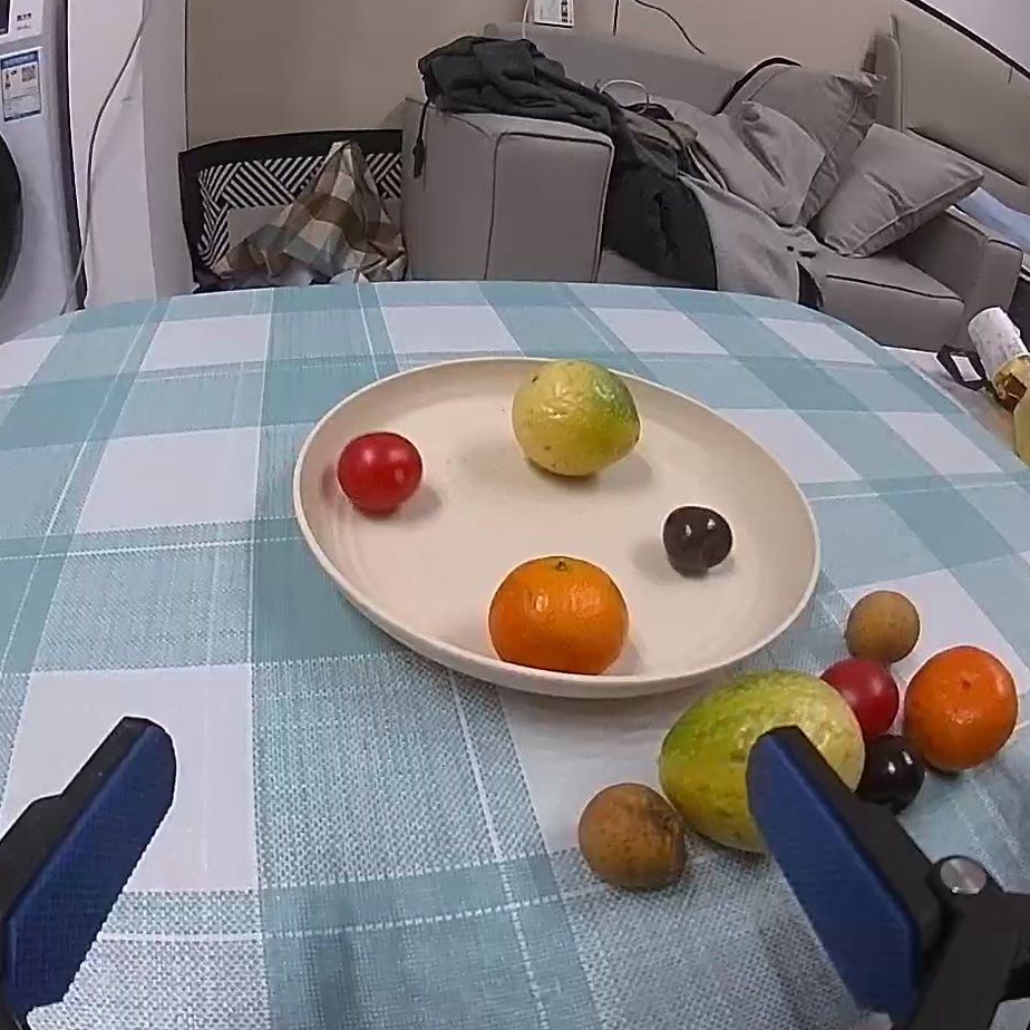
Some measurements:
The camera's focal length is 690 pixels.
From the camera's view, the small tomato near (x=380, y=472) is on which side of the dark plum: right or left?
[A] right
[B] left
[B] left
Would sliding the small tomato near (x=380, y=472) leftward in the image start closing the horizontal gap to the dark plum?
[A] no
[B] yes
[A] no
